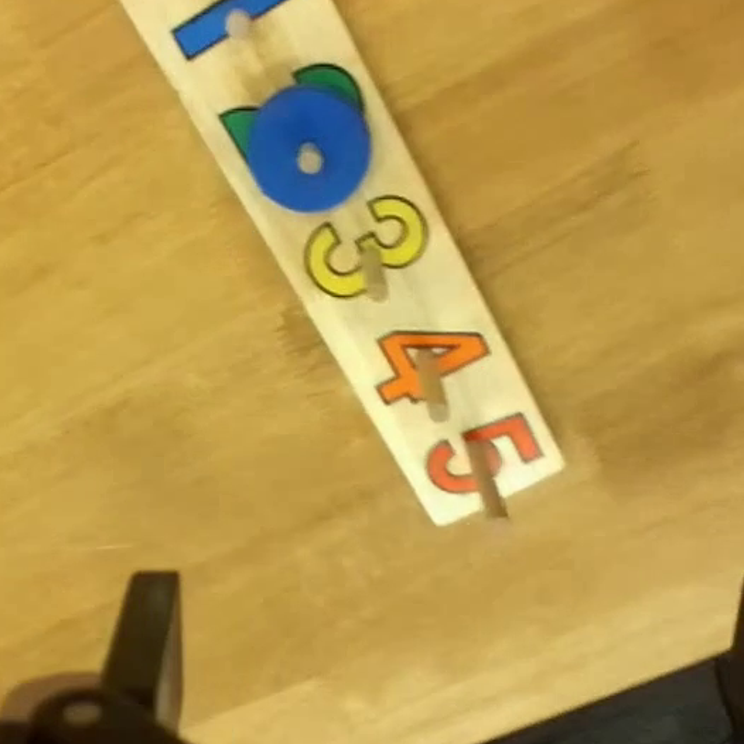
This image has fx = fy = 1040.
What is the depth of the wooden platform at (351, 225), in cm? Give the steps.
Real size ≈ 5.4 cm
Edge pixels: (280, 268), (424, 182)
Size in the image = √((424 − 280)² + (268 − 182)²) = 168 px
Distance = focal length × real size ÷ size in the image = 1040 × 5.4 ÷ 168 = 33.4 cm
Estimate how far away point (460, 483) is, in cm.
39.0
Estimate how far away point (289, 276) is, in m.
0.347
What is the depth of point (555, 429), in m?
0.388
